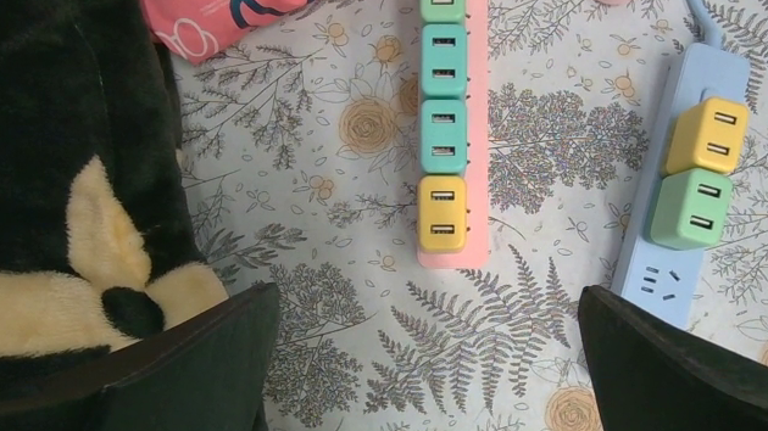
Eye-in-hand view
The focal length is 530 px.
Q1. Calling sorted(objects, key=lambda o: o.y) on pixel coordinates with y pointing down, which is first, the blue power strip or the teal plug at (695,192)?
A1. the blue power strip

Q2. Suppose the right side of the image were blacked out. Would the blue power strip be hidden?
A2. yes

Q3. When adding a border on one side to centre the yellow plug at (710,130), which side is left without a border, left or right?
A3. left

